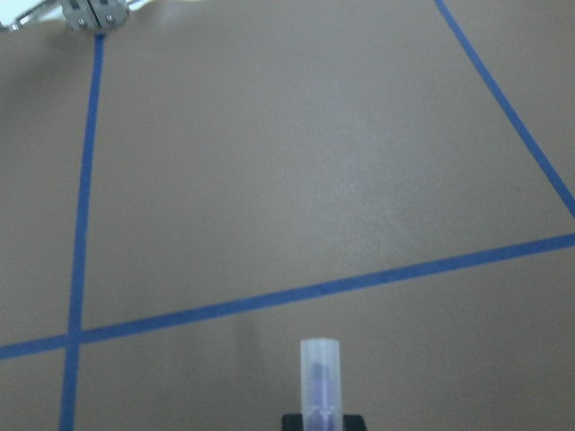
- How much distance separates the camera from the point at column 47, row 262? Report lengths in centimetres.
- Roughly 33.5 cm from the viewpoint.
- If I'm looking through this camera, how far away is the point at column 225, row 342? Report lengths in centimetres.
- It's about 29.1 cm away.
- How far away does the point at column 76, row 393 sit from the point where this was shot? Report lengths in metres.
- 0.277 m, roughly.
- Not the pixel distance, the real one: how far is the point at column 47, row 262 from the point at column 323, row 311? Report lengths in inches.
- 8.9 in
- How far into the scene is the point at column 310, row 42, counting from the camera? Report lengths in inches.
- It's about 18.3 in away.
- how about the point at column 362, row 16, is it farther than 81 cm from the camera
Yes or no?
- no
